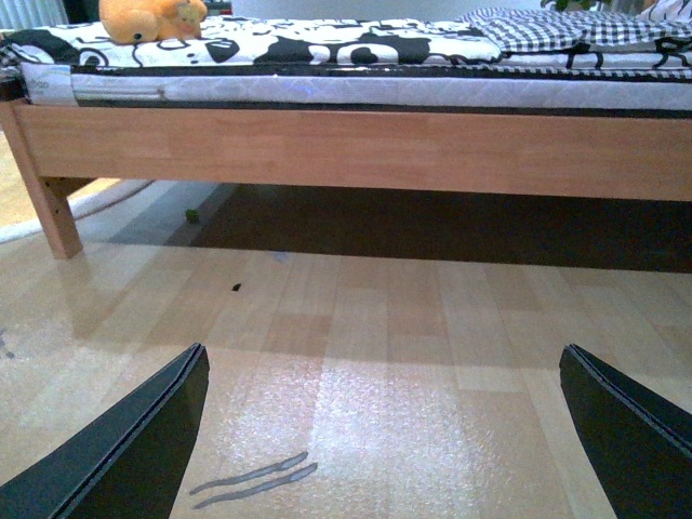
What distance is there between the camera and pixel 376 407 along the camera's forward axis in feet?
2.489

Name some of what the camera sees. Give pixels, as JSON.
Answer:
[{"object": "toy", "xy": [152, 17]}]

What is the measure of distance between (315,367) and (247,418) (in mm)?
168

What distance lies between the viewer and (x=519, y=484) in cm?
61.6

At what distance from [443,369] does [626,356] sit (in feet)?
1.231

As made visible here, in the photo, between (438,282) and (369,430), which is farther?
(438,282)

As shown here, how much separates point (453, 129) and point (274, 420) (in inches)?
26.48

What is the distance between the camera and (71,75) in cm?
94.1

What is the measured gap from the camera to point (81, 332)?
0.930 meters

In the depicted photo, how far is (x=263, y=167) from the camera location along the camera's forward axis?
0.972 m

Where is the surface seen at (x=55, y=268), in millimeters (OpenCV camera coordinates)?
(-780, 11, 1145)

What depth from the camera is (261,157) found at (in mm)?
962

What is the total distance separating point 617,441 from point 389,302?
0.933m

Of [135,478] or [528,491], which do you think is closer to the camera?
[135,478]

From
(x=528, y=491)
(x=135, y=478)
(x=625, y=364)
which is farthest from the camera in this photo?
(x=625, y=364)

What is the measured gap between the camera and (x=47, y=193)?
1.080 metres

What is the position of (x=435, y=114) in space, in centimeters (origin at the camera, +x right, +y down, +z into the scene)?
(18.5, -31.3, 89.2)

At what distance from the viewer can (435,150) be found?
0.926 m
